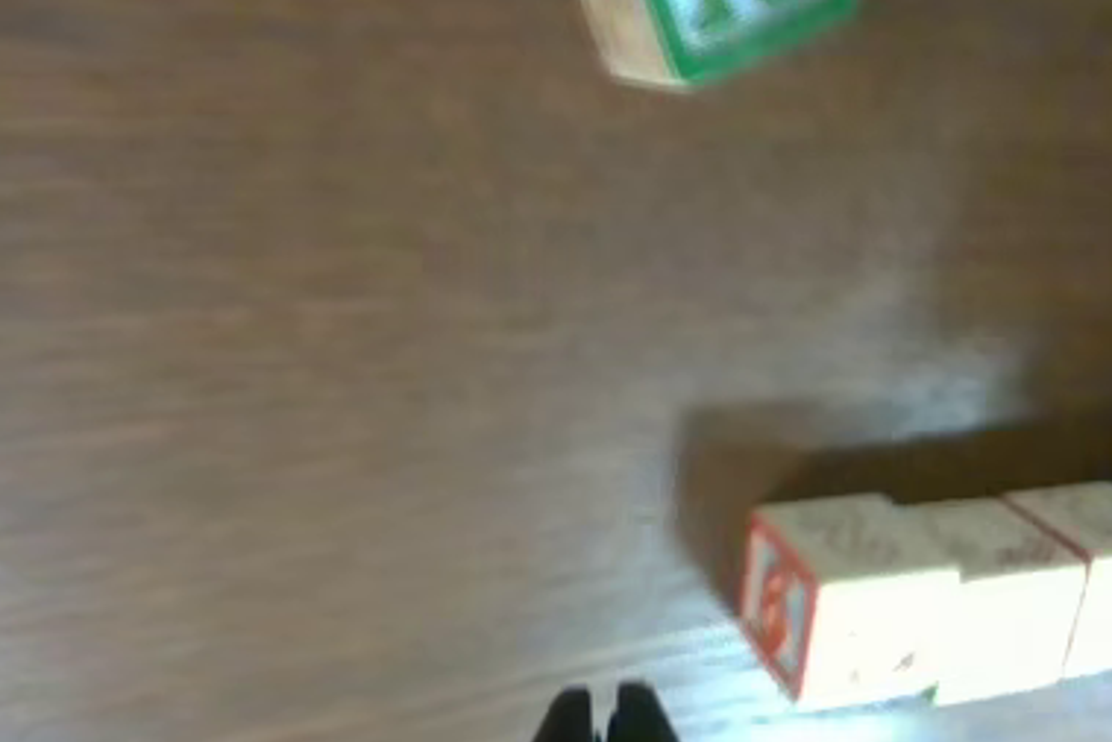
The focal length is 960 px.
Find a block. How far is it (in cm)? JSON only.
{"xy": [849, 585], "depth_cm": 17.1}
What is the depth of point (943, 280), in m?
0.19
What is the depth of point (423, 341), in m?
0.17
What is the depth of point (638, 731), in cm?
8.0
